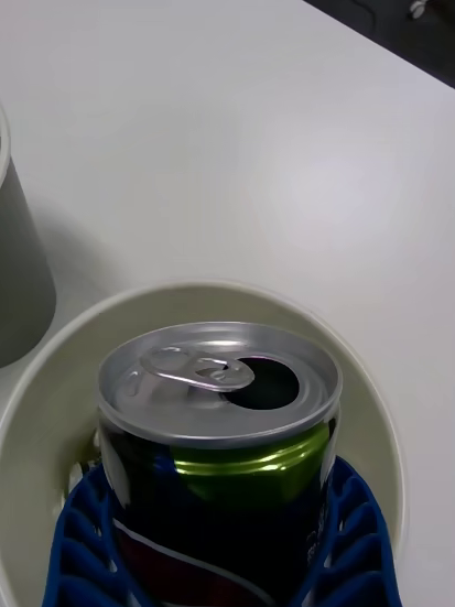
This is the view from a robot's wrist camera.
Q1. Give the range difference of the surface at (2, 382) relative to the surface at (45, 413). [centimetres]
A1. 18.7 cm

Q2. Give the range difference of the surface at (292, 13) relative to the surface at (137, 170). [centimetres]
A2. 18.0 cm

Q3. Give the range difference of the surface at (304, 283) relative to the surface at (156, 288). [centimetres]
A3. 28.4 cm

Q4. If you stretched a string from the surface at (137, 170) straight to the surface at (45, 413), how long would it be? [centimetres]
A4. 40.5 cm

Q5. Could you work out the distance between the surface at (156, 288) and the surface at (292, 13)? [centimetres]
A5. 72.0 cm

Q6. For this image, determine the depth of the surface at (15, 220). [centimetres]
A6. 31.5 cm

